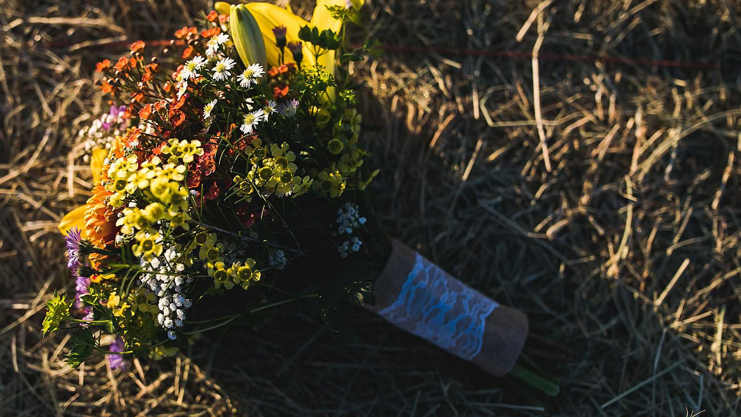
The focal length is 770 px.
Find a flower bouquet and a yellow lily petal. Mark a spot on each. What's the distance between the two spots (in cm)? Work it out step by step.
Flower bouquet: pixel (248, 197), depth ≈ 52.5 cm
Yellow lily petal: pixel (327, 15), depth ≈ 59.5 cm
Difference across the image ≈ 15.1 cm
Depth difference = 59.5 - 52.5 = 7.0 cm
Straight-line distance = sqrt(difference across the image^2 + depth difference^2) = sqrt(15.1^2 + 7.0^2) = 16.6 cm
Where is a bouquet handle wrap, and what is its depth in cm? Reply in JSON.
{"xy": [448, 313], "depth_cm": 65.0}
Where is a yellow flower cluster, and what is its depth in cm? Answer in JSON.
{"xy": [152, 191], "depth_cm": 47.9}
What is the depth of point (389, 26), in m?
0.75
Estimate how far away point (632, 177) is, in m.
0.73
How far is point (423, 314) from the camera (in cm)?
64.7
